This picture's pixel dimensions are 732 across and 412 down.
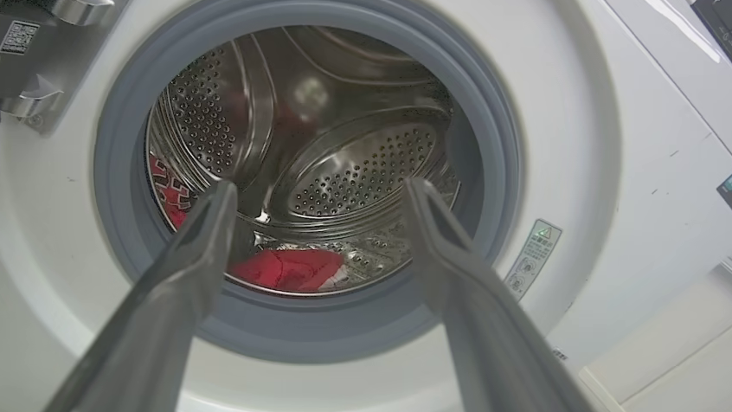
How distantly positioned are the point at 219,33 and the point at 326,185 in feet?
1.665

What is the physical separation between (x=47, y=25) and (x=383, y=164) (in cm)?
59.2

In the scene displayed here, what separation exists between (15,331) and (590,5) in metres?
0.526

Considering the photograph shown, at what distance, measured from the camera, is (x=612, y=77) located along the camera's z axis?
0.303 meters

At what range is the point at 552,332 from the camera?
1.335ft

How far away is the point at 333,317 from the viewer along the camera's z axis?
17.76 inches

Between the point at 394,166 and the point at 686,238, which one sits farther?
the point at 394,166

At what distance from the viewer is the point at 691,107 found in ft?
1.055

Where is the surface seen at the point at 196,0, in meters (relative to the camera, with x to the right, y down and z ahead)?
(-0.116, -0.141, 0.272)

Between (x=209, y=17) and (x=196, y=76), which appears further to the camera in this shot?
(x=196, y=76)

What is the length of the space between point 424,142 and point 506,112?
0.436 meters

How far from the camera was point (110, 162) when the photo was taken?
1.030 ft

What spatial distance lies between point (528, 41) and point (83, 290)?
419 mm

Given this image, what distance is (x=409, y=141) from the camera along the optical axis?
756 mm

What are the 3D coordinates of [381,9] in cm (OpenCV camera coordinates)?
(1.0, -13.4, 28.3)

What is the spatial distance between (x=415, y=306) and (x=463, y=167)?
0.447ft

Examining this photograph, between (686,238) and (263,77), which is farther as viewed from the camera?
(263,77)

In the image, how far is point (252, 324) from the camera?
41.6cm

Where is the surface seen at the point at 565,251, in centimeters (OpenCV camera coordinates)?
(17.1, 3.9, 38.8)

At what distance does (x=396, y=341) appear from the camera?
1.384ft

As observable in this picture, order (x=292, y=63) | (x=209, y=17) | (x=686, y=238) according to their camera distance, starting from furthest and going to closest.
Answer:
1. (x=292, y=63)
2. (x=686, y=238)
3. (x=209, y=17)

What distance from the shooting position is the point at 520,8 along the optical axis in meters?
0.289

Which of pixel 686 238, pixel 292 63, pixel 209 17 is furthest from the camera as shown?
pixel 292 63
